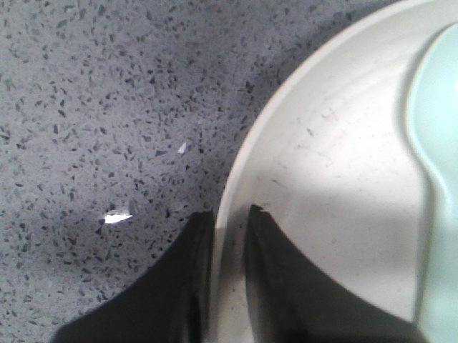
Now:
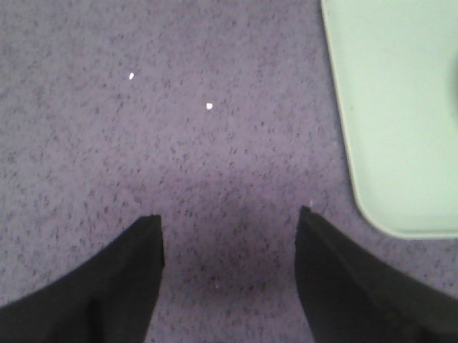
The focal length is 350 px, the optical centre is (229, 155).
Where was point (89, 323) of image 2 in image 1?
on the gripper
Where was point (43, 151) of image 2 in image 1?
out of view
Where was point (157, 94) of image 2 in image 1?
out of view
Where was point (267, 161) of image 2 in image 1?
out of view
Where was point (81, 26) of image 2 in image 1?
out of view
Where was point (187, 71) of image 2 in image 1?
out of view
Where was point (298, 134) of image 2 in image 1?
out of view
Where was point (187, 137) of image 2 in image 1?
out of view
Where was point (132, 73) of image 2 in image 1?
out of view
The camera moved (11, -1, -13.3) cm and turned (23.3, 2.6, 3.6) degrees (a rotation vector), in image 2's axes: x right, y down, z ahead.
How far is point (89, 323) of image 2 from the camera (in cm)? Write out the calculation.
Same point in image 1: it moves with the camera, so can't triangulate
Depth ≈ 6.8 cm
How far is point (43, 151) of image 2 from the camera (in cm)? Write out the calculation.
Same point in image 1: out of view, so can't triangulate
Depth ≈ 27.7 cm
